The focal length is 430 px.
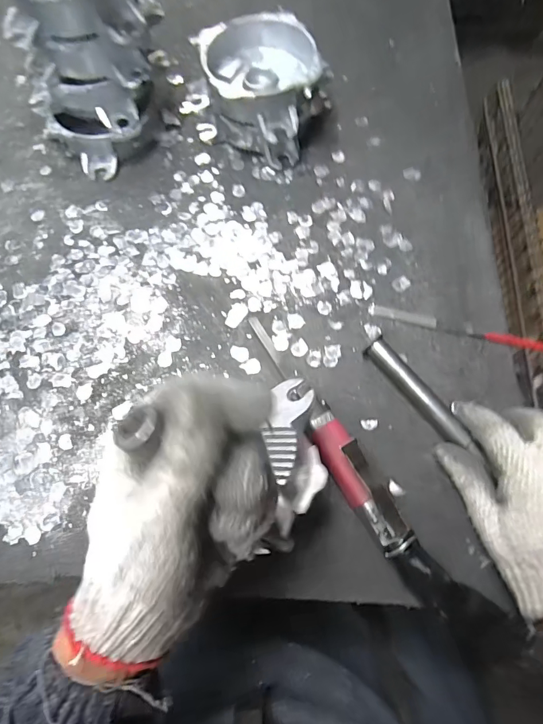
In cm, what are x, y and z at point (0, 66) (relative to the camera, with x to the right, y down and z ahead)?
(-39.8, -43.4, 62.2)

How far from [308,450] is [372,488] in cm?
6.0

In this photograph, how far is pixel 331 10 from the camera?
65.2cm

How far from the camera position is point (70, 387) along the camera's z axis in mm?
425

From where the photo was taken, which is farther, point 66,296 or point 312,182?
point 312,182

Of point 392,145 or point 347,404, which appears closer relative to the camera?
point 347,404

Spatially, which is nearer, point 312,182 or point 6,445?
point 6,445

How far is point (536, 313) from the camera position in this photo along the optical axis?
0.797m

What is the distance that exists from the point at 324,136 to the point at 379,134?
7.0 centimetres

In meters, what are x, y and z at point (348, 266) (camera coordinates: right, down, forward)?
(0.085, -0.104, 0.476)

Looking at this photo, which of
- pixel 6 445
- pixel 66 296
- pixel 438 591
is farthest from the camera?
pixel 66 296

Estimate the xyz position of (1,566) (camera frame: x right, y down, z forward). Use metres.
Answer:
(-0.236, 0.179, 0.361)

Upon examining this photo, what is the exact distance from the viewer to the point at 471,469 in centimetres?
36.3

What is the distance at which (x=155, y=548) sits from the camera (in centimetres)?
18.5

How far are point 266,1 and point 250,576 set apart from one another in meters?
0.793

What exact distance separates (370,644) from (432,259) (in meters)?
0.405

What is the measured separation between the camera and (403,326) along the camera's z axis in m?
0.448

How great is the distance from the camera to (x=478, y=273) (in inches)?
18.56

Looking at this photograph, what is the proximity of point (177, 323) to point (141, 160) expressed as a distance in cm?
23.7

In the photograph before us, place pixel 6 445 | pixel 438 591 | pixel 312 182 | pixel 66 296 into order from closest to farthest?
pixel 438 591, pixel 6 445, pixel 66 296, pixel 312 182

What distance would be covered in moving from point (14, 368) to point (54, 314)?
2.75 inches

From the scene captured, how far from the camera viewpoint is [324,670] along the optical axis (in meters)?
0.403

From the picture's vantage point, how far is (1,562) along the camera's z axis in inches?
14.26
